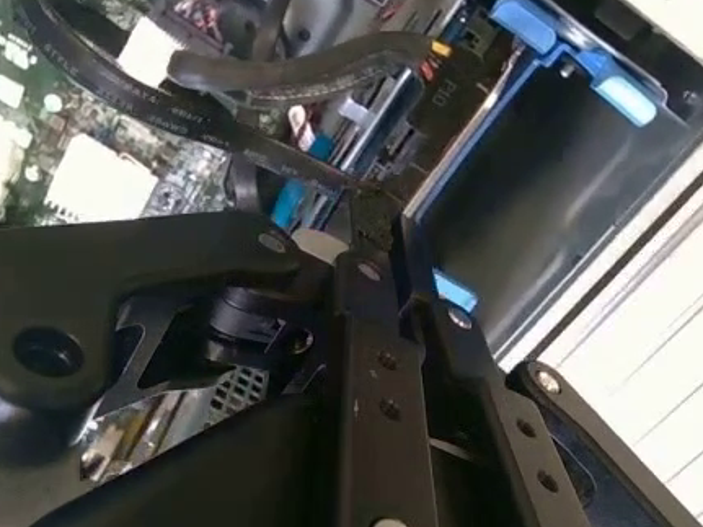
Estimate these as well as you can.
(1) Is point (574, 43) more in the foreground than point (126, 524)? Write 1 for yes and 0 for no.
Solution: 0
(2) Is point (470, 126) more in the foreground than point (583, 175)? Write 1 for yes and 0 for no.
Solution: 1
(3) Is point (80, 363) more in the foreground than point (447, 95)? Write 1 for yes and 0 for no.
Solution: 1
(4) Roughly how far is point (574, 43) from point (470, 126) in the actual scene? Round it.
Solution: Approx. 3cm
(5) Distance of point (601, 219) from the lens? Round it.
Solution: Approx. 18cm
